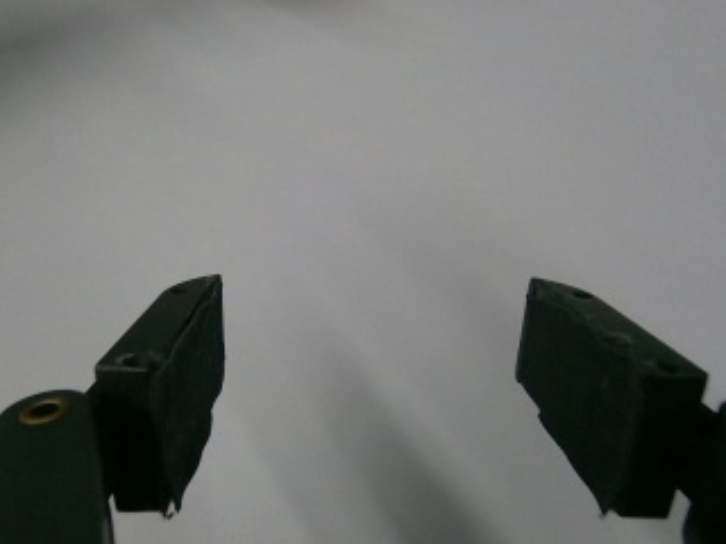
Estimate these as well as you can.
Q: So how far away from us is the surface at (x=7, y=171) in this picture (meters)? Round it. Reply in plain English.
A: The surface at (x=7, y=171) is at a depth of 0.25 metres.
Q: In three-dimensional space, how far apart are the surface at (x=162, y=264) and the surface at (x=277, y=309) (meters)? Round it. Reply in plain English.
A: The direct distance between the surface at (x=162, y=264) and the surface at (x=277, y=309) works out to 0.06 metres.
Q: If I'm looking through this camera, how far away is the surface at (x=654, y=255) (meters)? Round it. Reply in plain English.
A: The photo places the surface at (x=654, y=255) at a depth of 0.18 metres.
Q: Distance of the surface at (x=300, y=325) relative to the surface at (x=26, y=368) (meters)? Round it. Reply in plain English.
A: The Euclidean distance from the surface at (x=26, y=368) to the surface at (x=300, y=325) measures 0.11 metres.
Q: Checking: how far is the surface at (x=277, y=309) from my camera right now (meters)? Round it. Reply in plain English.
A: The scene depth at the surface at (x=277, y=309) is 0.18 metres.
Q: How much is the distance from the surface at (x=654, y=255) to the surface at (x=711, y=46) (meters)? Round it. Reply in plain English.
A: The surface at (x=711, y=46) lies at a distance from the surface at (x=654, y=255) of about 0.13 metres.
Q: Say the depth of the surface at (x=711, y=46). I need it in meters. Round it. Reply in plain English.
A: The range from the camera to the surface at (x=711, y=46) is 0.24 metres.
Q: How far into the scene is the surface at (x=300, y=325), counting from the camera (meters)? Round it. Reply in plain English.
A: Seen from the camera, the surface at (x=300, y=325) lies at a depth of 0.18 metres.
